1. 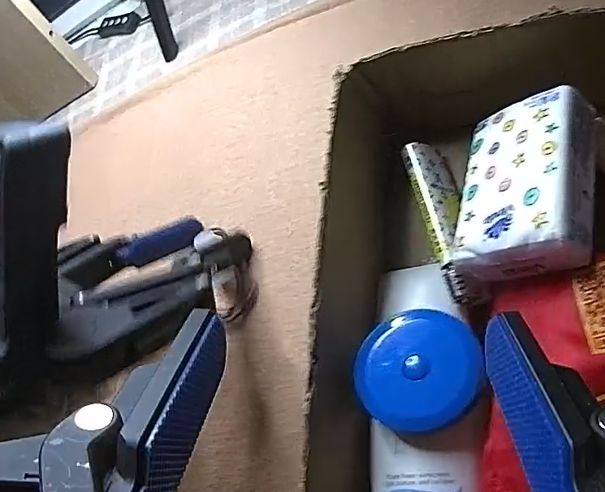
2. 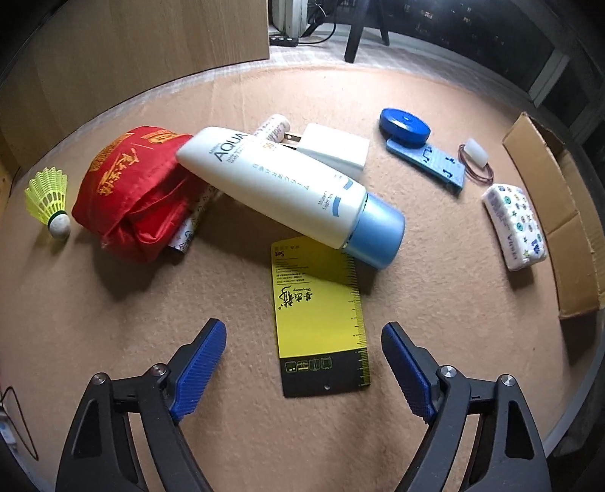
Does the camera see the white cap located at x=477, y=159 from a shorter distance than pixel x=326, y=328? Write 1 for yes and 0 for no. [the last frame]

0

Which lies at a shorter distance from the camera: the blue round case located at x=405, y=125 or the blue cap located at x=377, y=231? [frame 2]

Looks like the blue cap.

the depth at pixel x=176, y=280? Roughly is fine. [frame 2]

The camera is 5 inches from pixel x=176, y=280.

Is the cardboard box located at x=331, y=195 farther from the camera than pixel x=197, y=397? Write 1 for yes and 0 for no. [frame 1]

1

